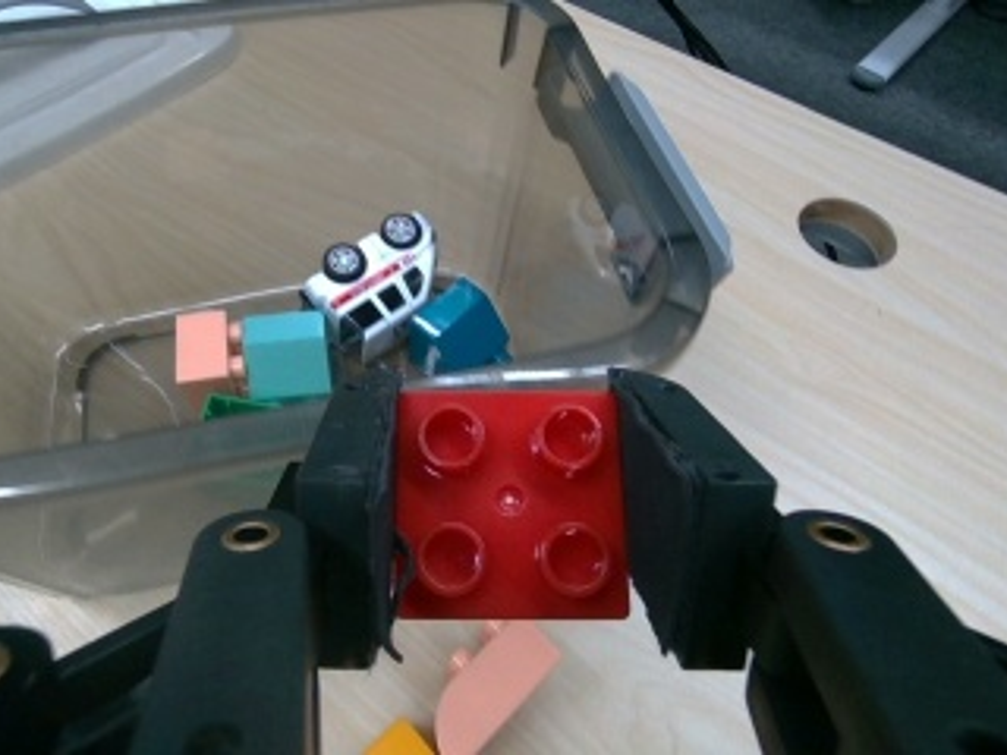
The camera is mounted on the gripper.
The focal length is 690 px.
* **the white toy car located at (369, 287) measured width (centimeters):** 4.1
